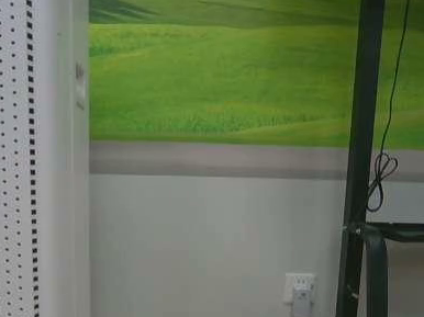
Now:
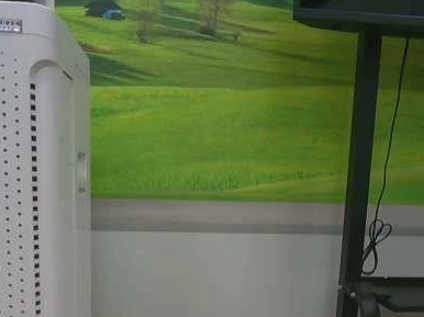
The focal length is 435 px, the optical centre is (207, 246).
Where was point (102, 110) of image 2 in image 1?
[101, 48]
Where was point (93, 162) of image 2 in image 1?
[92, 103]
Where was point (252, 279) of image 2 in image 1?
[254, 225]
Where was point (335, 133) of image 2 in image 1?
[339, 74]
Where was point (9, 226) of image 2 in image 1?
[4, 119]
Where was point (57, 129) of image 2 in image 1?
[54, 21]
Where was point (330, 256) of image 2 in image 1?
[333, 202]
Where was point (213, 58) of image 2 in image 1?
out of view
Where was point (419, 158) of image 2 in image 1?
out of view
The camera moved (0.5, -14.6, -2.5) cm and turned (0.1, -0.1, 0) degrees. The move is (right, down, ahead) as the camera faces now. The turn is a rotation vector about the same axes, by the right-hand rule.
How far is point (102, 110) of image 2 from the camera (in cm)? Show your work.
Match in image 1: (101, 48)
Lens distortion: small
Without the rotation = (101, 48) rotated by (-0.1, 0.1, 0) degrees = (102, 49)
Shift in y = 49 - 110 = -61 px
Pixels from centre = 49 - 246 = -197 px
Depth = (focal length × move down - pixels from centre × move ahead) / shift = (435 × (-14.6) - (-197) × (-2.5)) / (-61) = (-6351 - 492.5) / (-61) = -6843.5 / (-61) = 112.2 cm
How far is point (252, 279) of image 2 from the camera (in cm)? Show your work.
Match in image 1: (254, 225)
Lens distortion: small
Without the rotation = (254, 225) rotated by (-0.1, 0.1, 0) degrees = (255, 226)
Shift in y = 226 - 279 = -53 px
Pixels from centre = 226 - 246 = -20 px
Depth = (focal length × move down - pixels from centre × move ahead) / shift = (435 × (-14.6) - (-20) × (-2.5)) / (-53) = (-6351 - 50) / (-53) = -6401 / (-53) = 120.8 cm
